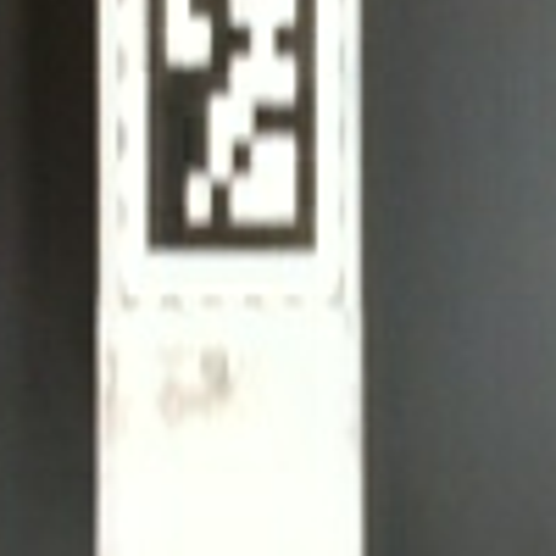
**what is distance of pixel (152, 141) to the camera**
about 10.0 cm

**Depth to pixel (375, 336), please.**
about 13.1 cm

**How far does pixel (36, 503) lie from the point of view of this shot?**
about 13.0 cm

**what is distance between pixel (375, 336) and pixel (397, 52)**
about 2.4 cm

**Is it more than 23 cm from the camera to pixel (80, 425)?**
no

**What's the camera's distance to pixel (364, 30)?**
about 13.1 cm

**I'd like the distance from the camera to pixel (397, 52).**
about 13.1 cm

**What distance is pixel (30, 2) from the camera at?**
about 13.0 cm

